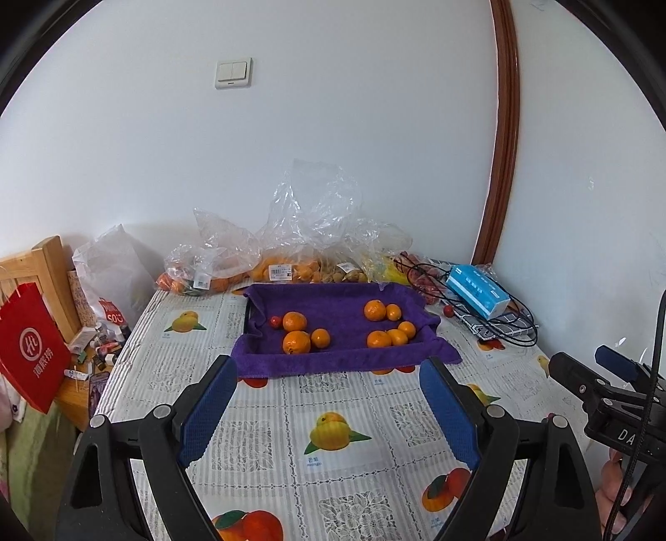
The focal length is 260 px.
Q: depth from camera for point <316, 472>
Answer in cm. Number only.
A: 24.2
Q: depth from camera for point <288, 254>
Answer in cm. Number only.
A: 56.0
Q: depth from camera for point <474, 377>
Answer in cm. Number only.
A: 38.3
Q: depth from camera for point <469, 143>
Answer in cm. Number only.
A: 59.2
